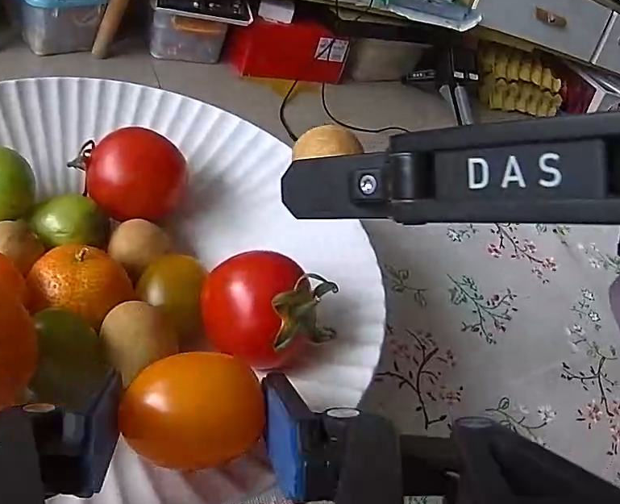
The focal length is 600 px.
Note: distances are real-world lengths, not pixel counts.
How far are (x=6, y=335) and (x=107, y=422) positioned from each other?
3.9cm

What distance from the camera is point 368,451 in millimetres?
90

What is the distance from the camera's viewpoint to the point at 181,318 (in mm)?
193

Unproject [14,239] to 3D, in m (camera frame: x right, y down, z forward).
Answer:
(-0.101, -0.004, 0.188)

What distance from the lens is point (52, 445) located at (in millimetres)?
98

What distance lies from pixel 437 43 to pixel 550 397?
1.176 meters

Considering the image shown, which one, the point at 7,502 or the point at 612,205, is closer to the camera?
the point at 7,502

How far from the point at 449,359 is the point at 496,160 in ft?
0.558

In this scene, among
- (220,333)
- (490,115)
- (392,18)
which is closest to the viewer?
(220,333)

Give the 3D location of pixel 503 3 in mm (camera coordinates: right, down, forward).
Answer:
(460, -550, 1237)

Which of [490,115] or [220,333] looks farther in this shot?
[490,115]

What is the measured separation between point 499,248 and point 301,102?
0.850 metres

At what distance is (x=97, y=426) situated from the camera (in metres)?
0.110

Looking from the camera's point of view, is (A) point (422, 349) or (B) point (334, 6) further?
(B) point (334, 6)

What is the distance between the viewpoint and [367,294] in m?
0.209

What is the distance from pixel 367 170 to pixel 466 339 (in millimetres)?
149

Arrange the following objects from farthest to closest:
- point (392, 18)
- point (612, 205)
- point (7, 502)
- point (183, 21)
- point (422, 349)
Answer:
point (392, 18) > point (183, 21) > point (422, 349) > point (612, 205) > point (7, 502)

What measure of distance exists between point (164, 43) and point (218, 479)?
1.071 metres

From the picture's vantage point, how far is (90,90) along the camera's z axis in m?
0.256

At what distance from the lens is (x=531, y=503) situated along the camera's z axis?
0.234ft

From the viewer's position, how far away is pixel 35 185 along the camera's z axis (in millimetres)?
230

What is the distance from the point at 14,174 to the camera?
0.200 meters

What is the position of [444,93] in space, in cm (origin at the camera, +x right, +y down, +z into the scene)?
(31.8, -35.8, 132.8)
